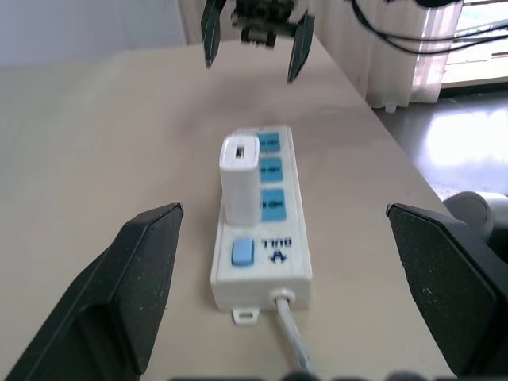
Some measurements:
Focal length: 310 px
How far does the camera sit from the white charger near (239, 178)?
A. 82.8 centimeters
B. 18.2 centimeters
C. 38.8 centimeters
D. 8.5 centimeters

B

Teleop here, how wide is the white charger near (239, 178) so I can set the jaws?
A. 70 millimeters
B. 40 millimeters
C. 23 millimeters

C

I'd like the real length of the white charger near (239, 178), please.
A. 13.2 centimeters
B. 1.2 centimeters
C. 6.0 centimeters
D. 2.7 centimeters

C

